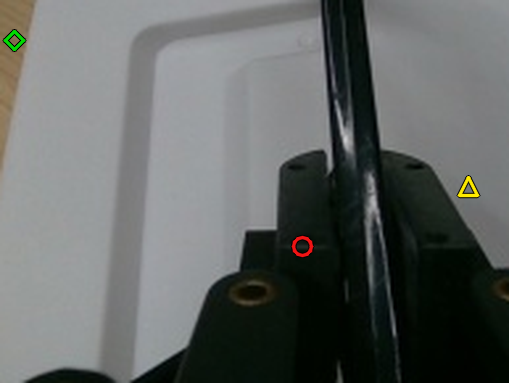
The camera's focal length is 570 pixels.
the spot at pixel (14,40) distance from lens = 204 mm
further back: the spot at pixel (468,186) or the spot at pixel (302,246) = the spot at pixel (468,186)
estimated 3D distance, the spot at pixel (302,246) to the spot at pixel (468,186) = 57 mm
